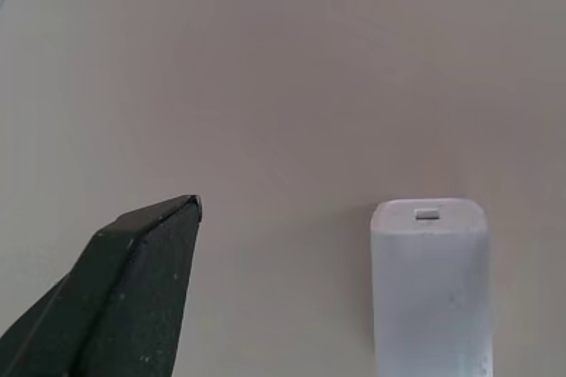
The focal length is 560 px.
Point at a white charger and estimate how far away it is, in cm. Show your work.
Location: (432, 350)
Edges: (374, 348), (491, 345)
Size in the image = sqrt((491 - 374)^2 + (348 - 345)^2) = 117 px
True size ≈ 2.4 cm
Depth = focal length * true size / size in the image = 560 * 2.4 / 117 = 11.5 cm
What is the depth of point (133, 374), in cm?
7.0
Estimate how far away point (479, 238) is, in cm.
11.3
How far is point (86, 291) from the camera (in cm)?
6.5
